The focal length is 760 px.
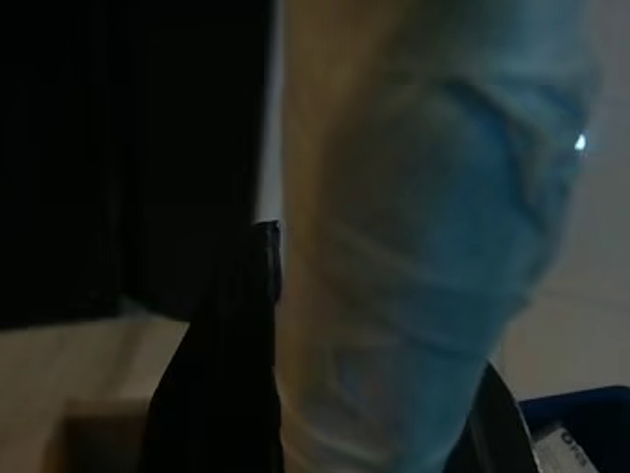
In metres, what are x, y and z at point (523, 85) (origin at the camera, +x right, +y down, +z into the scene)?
(0.016, -0.011, 0.057)

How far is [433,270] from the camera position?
0.068m

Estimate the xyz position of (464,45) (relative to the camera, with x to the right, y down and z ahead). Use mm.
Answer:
(11, -14, 54)

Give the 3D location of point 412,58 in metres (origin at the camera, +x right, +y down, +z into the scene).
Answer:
(0.007, -0.013, 0.056)

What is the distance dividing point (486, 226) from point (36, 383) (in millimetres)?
982

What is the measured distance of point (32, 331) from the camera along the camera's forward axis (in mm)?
996

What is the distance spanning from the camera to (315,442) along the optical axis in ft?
0.211

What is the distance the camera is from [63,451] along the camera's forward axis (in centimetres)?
73.4

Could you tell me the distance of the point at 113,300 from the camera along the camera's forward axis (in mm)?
922

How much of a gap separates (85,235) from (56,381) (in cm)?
23.7

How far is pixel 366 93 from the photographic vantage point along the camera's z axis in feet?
0.194

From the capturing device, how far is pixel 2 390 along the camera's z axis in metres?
0.945

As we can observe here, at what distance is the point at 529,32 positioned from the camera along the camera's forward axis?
0.180 ft

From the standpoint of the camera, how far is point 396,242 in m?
0.067
